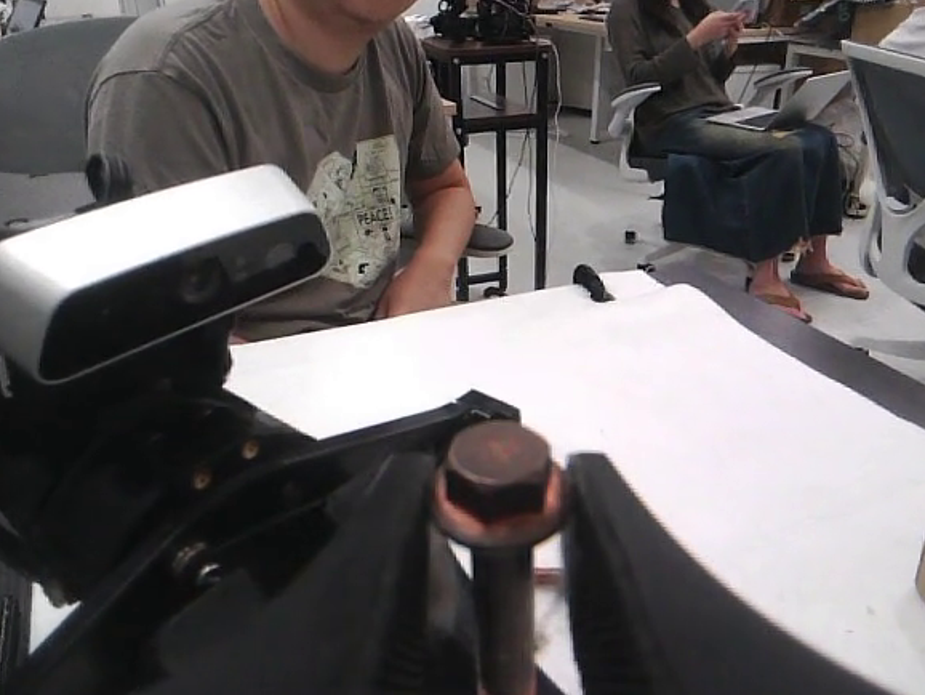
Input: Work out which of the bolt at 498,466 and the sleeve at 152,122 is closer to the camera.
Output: The bolt.
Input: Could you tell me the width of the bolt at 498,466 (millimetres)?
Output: 15 millimetres.
